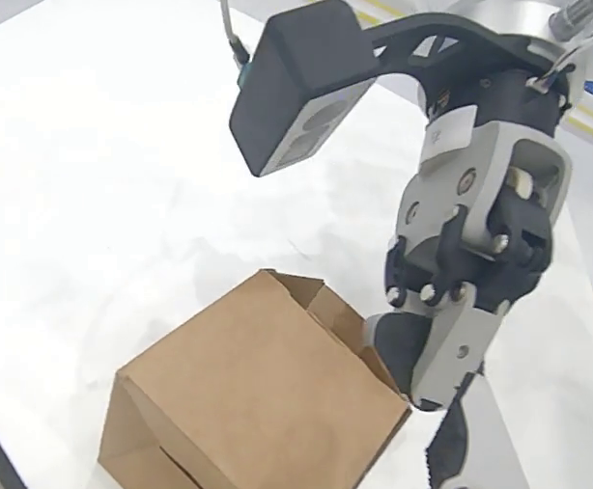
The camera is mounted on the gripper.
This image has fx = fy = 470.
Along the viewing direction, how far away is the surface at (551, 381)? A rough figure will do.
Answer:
37 cm
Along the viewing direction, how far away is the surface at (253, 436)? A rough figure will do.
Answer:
14 cm
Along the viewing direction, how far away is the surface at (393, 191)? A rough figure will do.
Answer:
46 cm
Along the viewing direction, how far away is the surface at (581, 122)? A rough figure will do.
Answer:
306 cm
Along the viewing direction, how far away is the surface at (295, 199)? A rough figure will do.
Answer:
39 cm
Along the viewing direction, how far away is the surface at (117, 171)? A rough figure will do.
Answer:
32 cm
